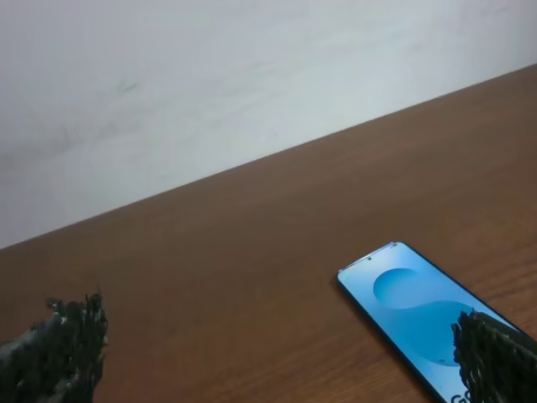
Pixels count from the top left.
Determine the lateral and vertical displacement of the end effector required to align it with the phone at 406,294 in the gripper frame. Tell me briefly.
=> Go 9.7 centimetres to the right and 13.6 centimetres down.
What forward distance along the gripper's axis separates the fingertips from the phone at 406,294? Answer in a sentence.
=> To be level with the phone at 406,294, the gripper must still advance 17.2 centimetres.
